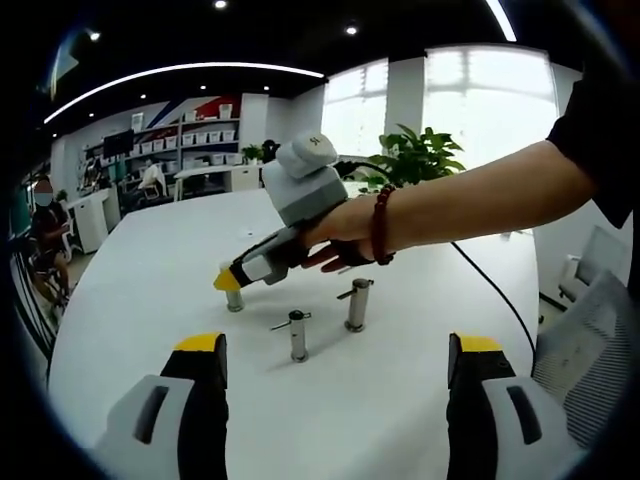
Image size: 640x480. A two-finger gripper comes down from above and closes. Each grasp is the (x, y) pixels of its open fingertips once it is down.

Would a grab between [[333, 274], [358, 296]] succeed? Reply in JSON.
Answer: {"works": false, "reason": "finger_hits_object"}

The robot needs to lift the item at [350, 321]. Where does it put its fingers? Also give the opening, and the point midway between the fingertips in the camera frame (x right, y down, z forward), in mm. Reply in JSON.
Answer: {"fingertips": [[341, 289], [367, 317]], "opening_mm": 56, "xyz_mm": [23, 67, 236]}

